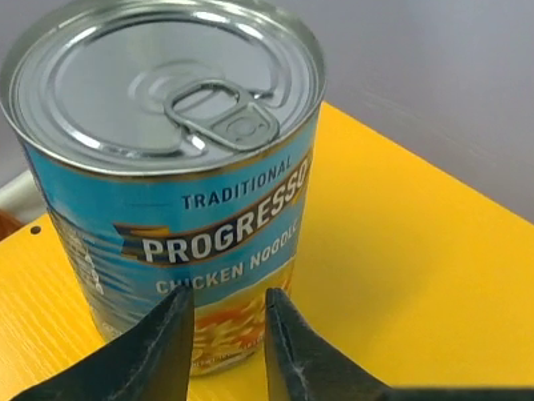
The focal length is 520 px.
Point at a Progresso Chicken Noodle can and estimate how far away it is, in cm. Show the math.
Pixel: (161, 101)
Edges: (23, 147), (303, 197)
Size in pixels = √((303 - 23)² + (197 - 147)²) = 284 px
True size ≈ 7.1 cm
Distance from the camera = focal length × true size / size in pixels = 520 × 7.1 / 284 = 13.0 cm
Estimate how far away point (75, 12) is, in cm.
14.2
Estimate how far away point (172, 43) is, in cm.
13.8
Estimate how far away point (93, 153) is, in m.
0.11
